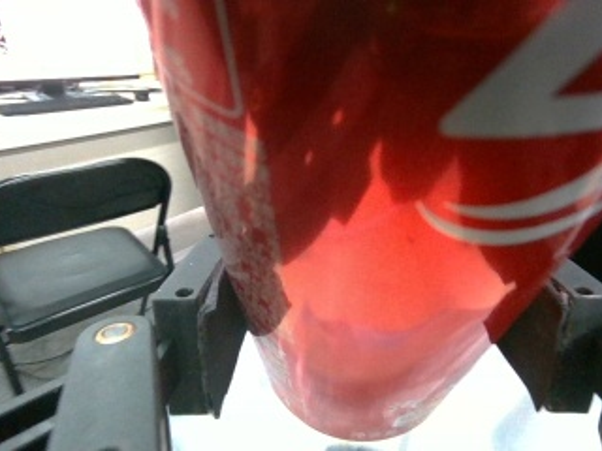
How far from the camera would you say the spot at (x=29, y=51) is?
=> approx. 1.50 m
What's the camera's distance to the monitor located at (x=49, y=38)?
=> approx. 1.54 m
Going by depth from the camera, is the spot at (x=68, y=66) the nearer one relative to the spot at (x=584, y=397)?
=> nope
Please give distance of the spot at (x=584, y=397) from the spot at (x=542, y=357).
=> approx. 0.01 m
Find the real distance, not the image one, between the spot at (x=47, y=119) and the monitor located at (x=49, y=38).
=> approx. 0.38 m
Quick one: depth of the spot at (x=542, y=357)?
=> approx. 0.08 m
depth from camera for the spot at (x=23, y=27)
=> approx. 1.46 m
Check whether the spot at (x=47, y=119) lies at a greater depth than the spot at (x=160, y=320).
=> yep
